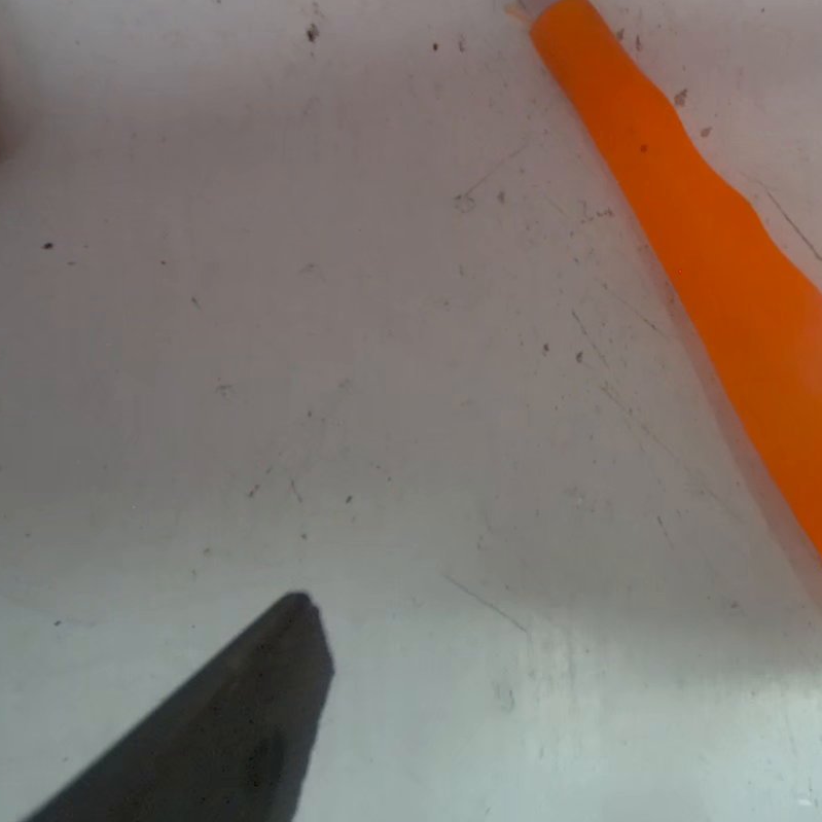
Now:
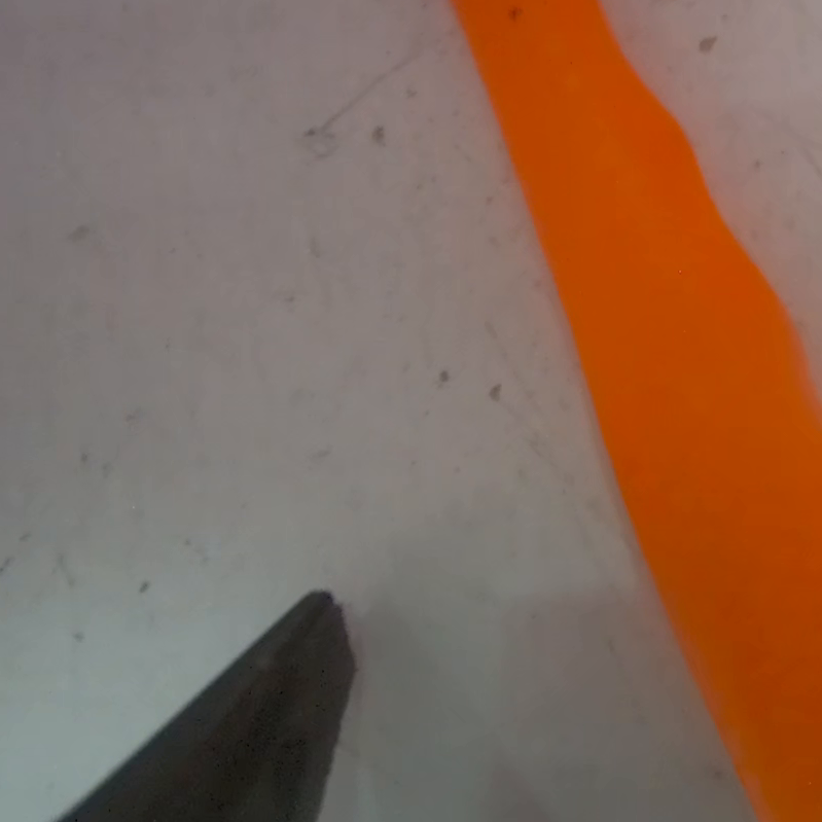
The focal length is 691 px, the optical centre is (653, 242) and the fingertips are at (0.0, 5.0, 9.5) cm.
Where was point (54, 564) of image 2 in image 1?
[288, 487]
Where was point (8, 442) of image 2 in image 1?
[258, 407]
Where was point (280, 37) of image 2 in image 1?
[438, 139]
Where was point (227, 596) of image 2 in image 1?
[405, 502]
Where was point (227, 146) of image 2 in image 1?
[404, 208]
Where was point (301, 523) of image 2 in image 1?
[454, 449]
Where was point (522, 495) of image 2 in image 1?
[598, 422]
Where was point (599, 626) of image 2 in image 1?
[652, 506]
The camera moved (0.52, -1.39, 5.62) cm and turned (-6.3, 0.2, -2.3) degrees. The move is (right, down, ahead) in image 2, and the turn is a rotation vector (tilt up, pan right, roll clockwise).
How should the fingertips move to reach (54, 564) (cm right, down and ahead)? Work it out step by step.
Same point in image 1: (288, 487)
Lens distortion: small
Corrected for the turn = (288, 487) rotated by (6.3, -0.2, 2.3) degrees = (288, 390)
Shift in x = 288 - 54 = 234 px
Pixels from centre = 288 - 653 = -365 px
Depth = (focal length * move right - pixels from centre * move ahead) / shift = (691 * 0.52 - (-365) * 5.62) / 234 = (359.32 - (-2051.3)) / 234 = 2410.62 / 234 = 10.3 cm
Right of the camera: about -9.0 cm
Down from the camera: about 4.5 cm
From the fingertips = (right, down, depth) - fingertips = (-9.0, 4.5, 10.3) - (0.0, 5.0, 9.5) = (-9.0, -0.5, 0.8) cm
Between the fingers? no
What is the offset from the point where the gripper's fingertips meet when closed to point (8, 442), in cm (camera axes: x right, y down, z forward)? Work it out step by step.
Same point in image 1: (258, 407)
Lens distortion: small
Corrected for the turn = (258, 407) rotated by (6.3, -0.2, 2.3) degrees = (257, 313)
Shift in x = 257 - 8 = 249 px
Pixels from centre = 257 - 653 = -396 px
Depth = (focal length * move right - pixels from centre * move ahead) / shift = (691 * 0.52 - (-396) * 5.62) / 249 = (359.32 - (-2225.52)) / 249 = 2584.84 / 249 = 10.4 cm
Right of the camera: about -9.7 cm
Down from the camera: about 2.8 cm
From the fingertips = (right, down, depth) - fingertips = (-9.7, 2.8, 10.4) - (0.0, 5.0, 9.5) = (-9.7, -2.2, 0.9) cm
Between the fingers? no
